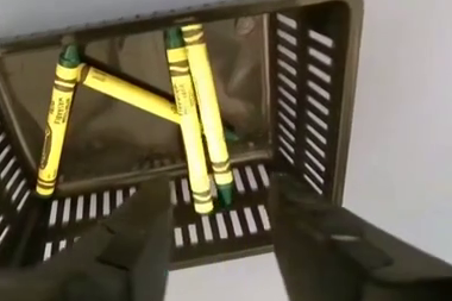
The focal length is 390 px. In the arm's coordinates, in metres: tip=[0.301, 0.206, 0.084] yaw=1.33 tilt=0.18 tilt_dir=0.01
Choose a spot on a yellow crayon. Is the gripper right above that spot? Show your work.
Yellow crayon: at (200, 67)
Where the gripper would land: (204, 92)
Offset right in the image ≈ -0.002 m
Offset up in the image ≈ 0.011 m
Image right, in the arm's axes = (cos(yaw), sin(yaw)) = (cos(1.33), sin(1.33)) = (0.238, 0.971)
Image up, in the arm's axes = (-sin(yaw), cos(yaw)) = (-0.971, 0.238)
Move = offset right × image right + offset up × image up = -0.002 × (0.238, 0.971) + 0.011 × (-0.971, 0.238) = (-0.011, 0.001) m
Target = tip + move = (0.301, 0.206) + (-0.011, 0.001) = (0.290, 0.207) m
Length of the move = √((-0.011)² + 0.001²) = 0.011 m
Lined up (within 0.02 m)? 0.011 < 0.02, so yes
